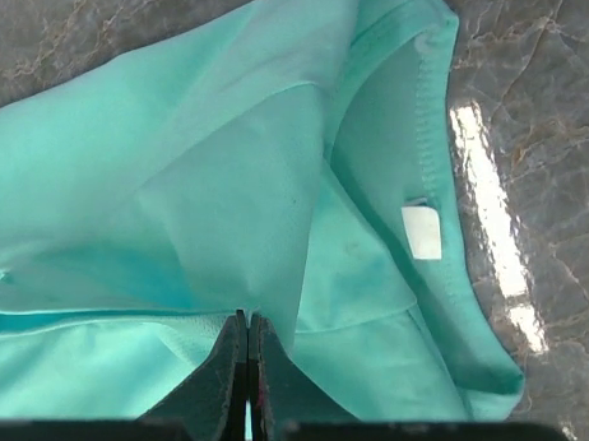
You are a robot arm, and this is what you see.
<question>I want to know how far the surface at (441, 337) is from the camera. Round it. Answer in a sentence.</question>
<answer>The surface at (441, 337) has a depth from the camera of 10 inches.</answer>
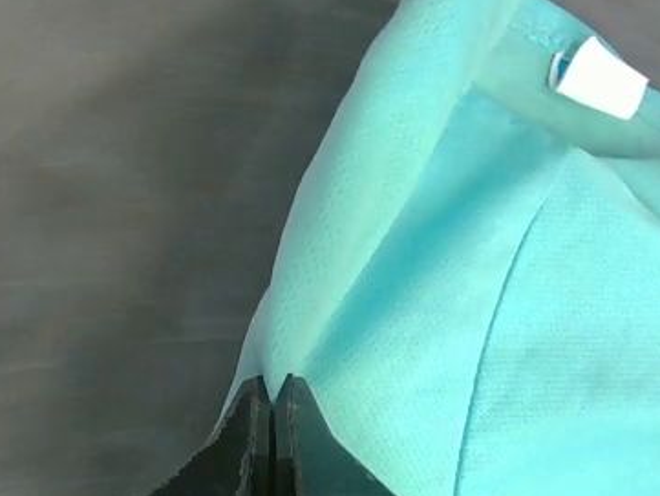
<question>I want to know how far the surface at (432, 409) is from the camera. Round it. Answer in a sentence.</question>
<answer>The surface at (432, 409) has a depth from the camera of 7 inches.</answer>
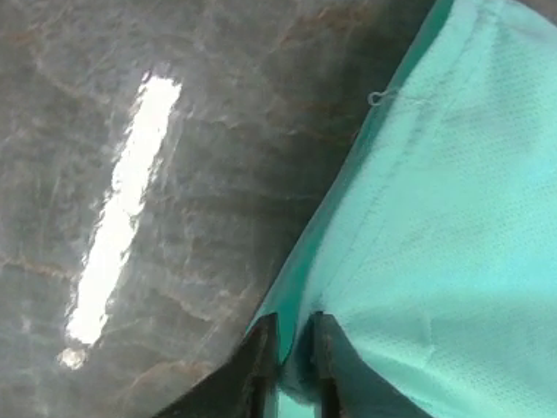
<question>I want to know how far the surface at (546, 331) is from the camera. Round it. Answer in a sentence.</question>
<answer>The surface at (546, 331) has a depth from the camera of 7 inches.</answer>
